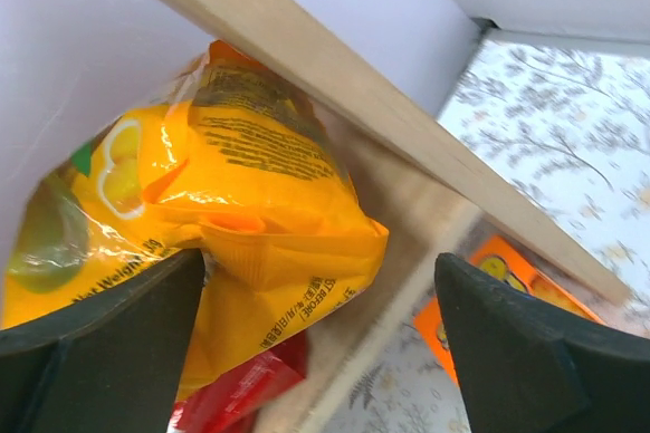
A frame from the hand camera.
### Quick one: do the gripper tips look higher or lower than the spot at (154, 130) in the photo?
lower

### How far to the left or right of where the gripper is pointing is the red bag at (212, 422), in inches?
left 1.8in

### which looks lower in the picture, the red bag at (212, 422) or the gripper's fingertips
the red bag at (212, 422)

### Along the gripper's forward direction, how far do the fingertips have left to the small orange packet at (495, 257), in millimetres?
107mm

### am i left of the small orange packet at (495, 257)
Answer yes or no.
yes

